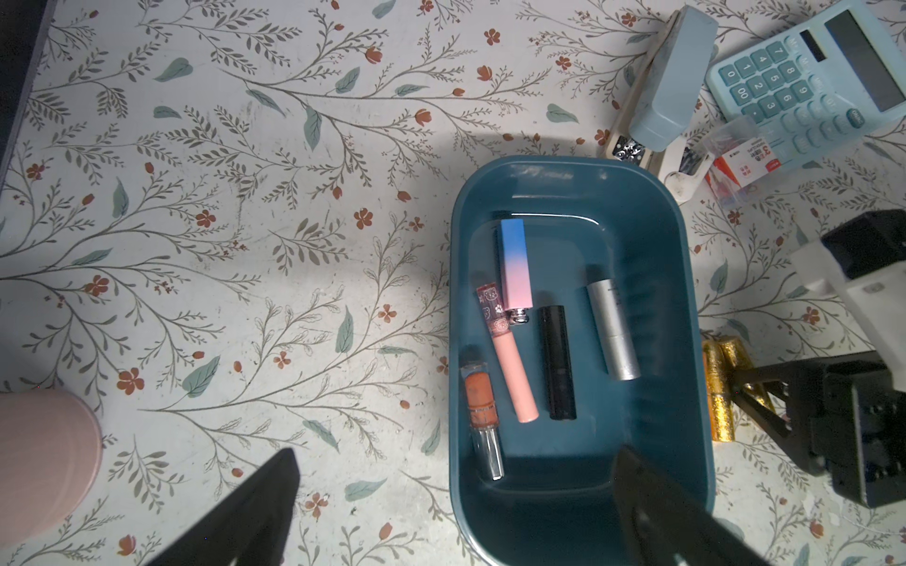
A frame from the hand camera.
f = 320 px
What forward advance puts the fingertips level with the silver metal tube at [615, 337] (inches)? Number only.
Answer:
5.6
gripper pushed 10 inches where it points... still short of the shallow teal plastic storage box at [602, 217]? Write 1 for yes and 0 for no.
Answer:
0
Should the hand be moved left or right to match up with the silver metal tube at [615, 337]?
Answer:
right
Give the up/down error between the gripper's forward axis and the shallow teal plastic storage box, measured in the wrist camera view. [inches]
Answer:
up 0.5
